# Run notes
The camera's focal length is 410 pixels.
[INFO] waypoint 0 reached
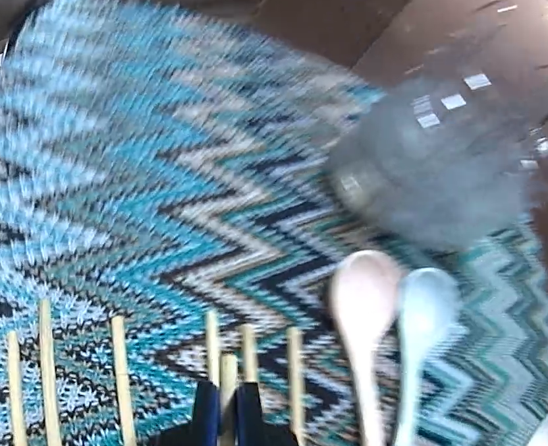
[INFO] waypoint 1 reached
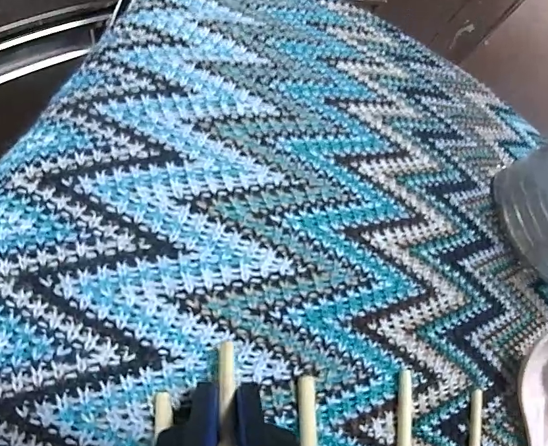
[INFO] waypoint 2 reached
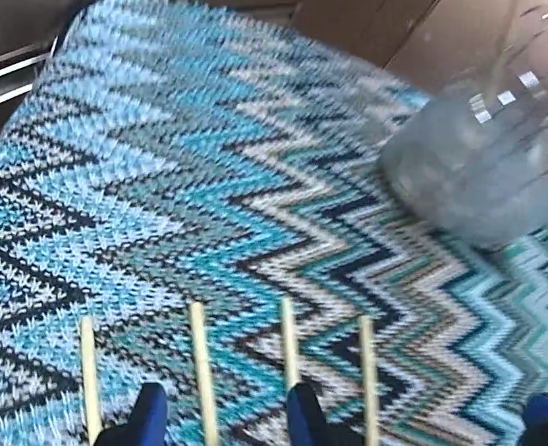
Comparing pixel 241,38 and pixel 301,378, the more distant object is pixel 241,38.
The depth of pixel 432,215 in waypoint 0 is twenty-six centimetres.
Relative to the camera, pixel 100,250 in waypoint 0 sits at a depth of nineteen centimetres.
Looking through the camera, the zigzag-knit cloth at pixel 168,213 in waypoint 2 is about twenty centimetres away.
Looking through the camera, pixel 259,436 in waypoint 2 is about sixteen centimetres away.
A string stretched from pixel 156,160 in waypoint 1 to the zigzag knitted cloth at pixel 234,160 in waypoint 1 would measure three centimetres.
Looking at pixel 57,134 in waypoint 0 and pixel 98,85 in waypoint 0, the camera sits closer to pixel 57,134 in waypoint 0.
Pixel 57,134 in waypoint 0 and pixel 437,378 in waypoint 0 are twenty-nine centimetres apart.
